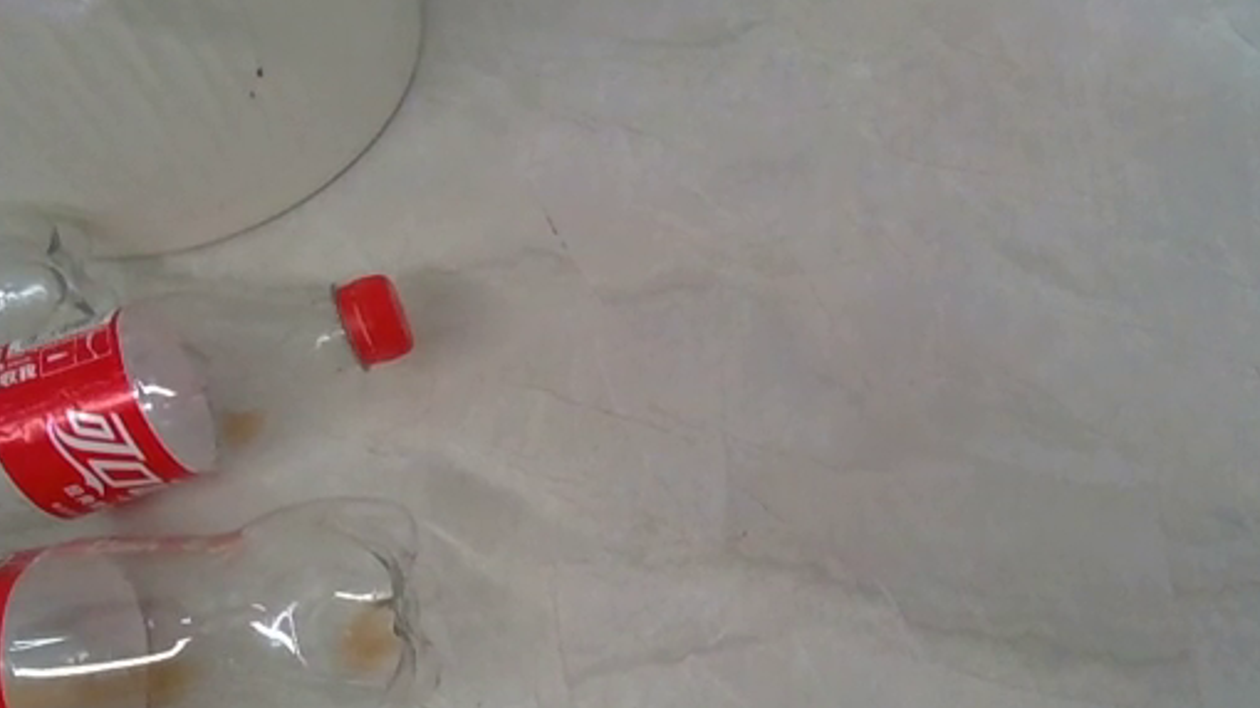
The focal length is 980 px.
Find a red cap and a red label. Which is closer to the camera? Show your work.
Red cap: pixel (367, 303), depth: about 33.1 cm
Red label: pixel (70, 434), depth: about 30.1 cm
Comparison: 30.1 < 33.1
Closer: red label
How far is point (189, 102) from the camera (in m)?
0.335
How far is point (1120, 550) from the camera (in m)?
0.329
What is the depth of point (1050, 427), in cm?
34.9
